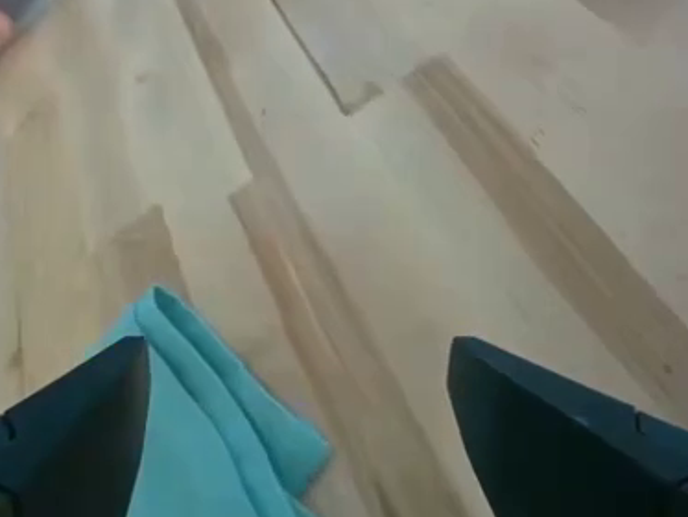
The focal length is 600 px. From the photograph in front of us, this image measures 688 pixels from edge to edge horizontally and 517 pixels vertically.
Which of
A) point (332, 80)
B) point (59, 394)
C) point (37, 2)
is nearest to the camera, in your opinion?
point (59, 394)

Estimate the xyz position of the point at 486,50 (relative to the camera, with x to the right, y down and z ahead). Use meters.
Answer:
(0.051, -0.077, 0.230)

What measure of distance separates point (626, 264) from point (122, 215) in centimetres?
20.8

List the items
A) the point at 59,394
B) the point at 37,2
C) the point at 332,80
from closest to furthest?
the point at 59,394 < the point at 332,80 < the point at 37,2

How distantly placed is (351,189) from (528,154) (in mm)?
62

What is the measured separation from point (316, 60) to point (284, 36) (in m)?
0.03

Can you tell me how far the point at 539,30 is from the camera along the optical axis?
224mm

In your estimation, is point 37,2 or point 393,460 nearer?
point 393,460

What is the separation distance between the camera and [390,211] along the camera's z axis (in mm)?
218

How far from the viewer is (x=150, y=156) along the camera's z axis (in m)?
0.28

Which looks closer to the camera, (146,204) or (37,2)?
(146,204)

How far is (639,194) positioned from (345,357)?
101 millimetres

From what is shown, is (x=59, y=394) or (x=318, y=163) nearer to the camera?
(x=59, y=394)

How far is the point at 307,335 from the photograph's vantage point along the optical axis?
21.0 centimetres

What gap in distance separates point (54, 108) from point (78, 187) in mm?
74

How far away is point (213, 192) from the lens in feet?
0.84

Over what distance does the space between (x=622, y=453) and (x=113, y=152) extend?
0.925 ft

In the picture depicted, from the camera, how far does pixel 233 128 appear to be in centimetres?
26.8

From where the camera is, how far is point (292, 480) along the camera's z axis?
0.19 metres

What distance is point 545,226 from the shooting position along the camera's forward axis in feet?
0.64

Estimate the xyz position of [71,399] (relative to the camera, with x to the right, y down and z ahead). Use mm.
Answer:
(-35, 18, 73)

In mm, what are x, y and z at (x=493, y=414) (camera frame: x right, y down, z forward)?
(23, 24, 95)

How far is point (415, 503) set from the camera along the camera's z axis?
0.573 feet
